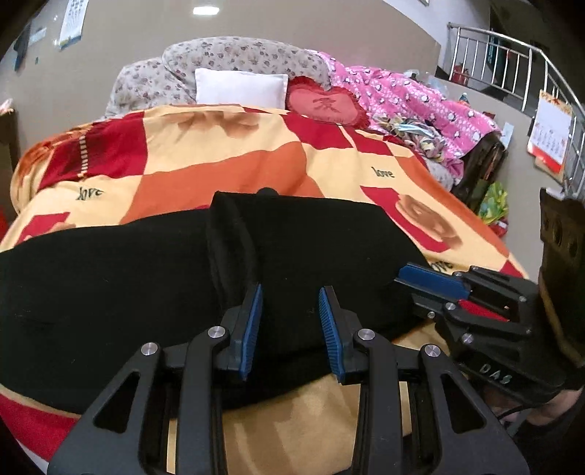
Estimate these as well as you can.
real distance pixel <471, 242> to pixel <319, 278> ... 30.1 centimeters
pixel <404, 219> / pixel <400, 203> distance ... 5.0 centimeters
more distant: pixel <294, 415> or pixel <404, 219> ... pixel <404, 219>
camera proximity pixel <319, 278> vs pixel <271, 117> ... pixel <319, 278>
spatial distance pixel <294, 415> to pixel <192, 305> ... 8.1 centimeters
lens-to-pixel <192, 305> distance ... 11.3 centimeters
